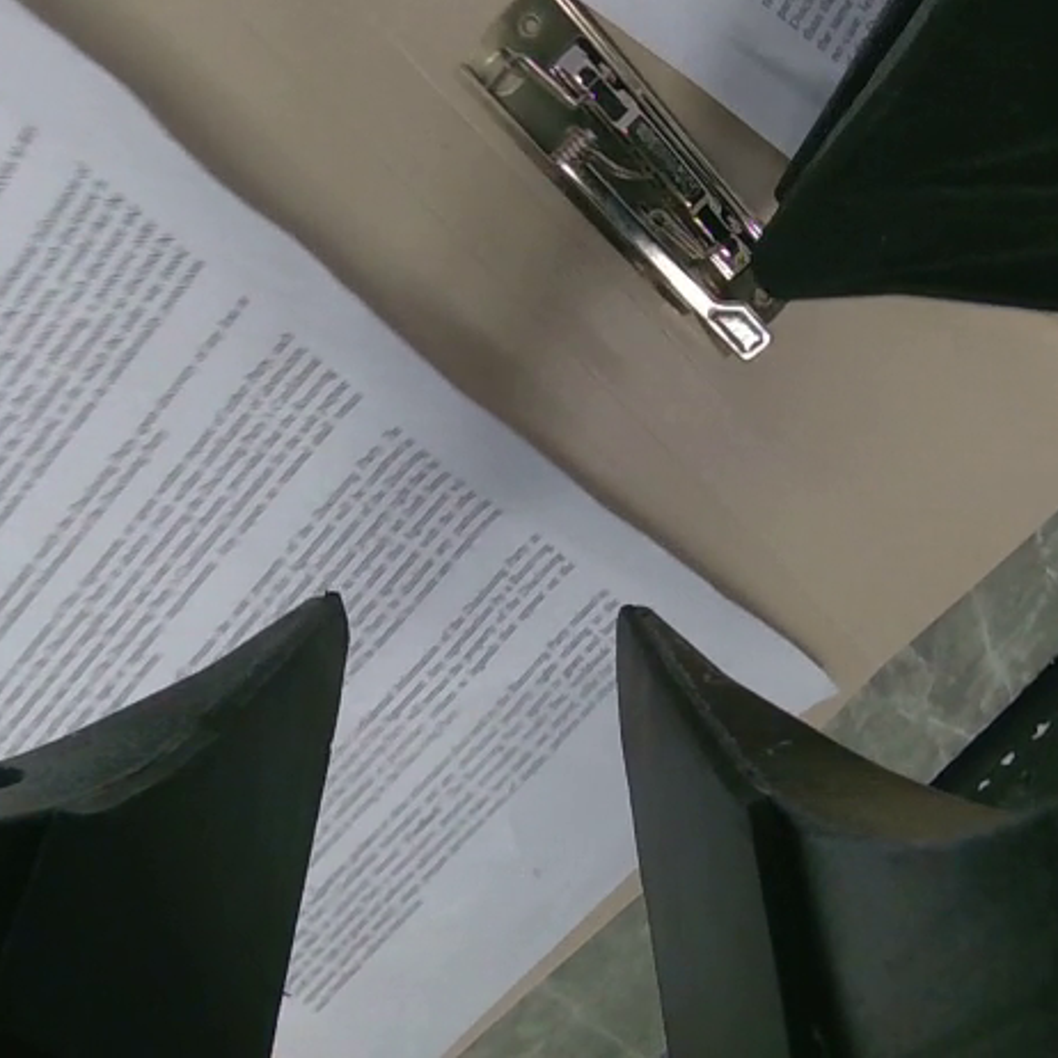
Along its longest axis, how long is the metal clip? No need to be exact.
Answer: around 4 inches
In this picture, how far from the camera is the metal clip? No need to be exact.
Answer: around 8 inches
